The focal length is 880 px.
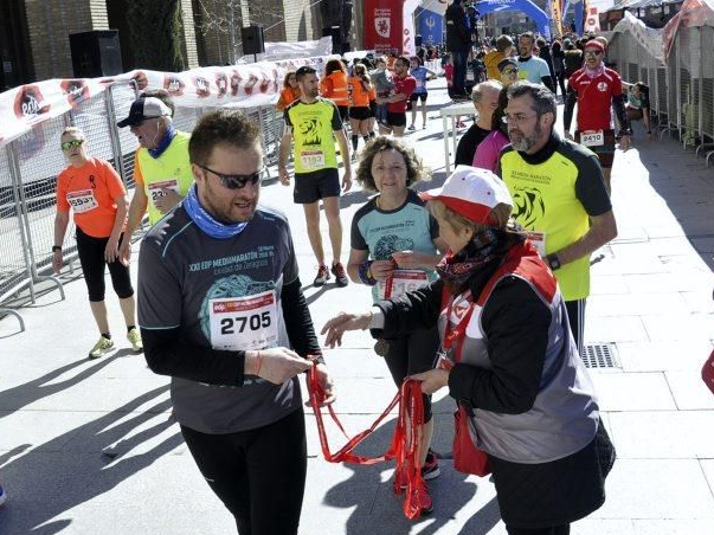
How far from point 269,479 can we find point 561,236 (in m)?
1.97

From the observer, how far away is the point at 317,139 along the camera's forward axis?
27.4ft

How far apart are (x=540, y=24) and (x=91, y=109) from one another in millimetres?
47313

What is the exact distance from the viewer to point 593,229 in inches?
162

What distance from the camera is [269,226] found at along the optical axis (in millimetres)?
3061

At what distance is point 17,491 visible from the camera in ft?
15.8

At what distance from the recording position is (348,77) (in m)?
16.8

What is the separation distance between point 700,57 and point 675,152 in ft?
5.66

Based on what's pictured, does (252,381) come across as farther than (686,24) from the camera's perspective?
No

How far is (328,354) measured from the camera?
6473mm

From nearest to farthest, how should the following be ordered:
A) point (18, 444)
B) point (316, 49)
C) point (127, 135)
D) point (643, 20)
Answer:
point (18, 444)
point (127, 135)
point (643, 20)
point (316, 49)

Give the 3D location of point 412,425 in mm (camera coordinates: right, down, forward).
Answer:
(193, 547, 3060)

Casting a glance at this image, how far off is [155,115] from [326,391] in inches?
116

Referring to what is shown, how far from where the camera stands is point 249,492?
310cm

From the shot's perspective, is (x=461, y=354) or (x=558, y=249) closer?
(x=461, y=354)

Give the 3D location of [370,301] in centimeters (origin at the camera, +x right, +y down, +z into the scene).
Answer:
(11, 29, 757)

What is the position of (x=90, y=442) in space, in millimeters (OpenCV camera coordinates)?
(-1594, 1046, 5407)

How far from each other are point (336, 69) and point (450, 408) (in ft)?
38.3

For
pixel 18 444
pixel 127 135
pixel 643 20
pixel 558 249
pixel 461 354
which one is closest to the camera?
pixel 461 354

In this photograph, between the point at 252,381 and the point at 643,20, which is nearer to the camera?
the point at 252,381

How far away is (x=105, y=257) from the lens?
661cm

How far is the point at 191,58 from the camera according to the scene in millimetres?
23834

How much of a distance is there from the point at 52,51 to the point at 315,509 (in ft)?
56.7
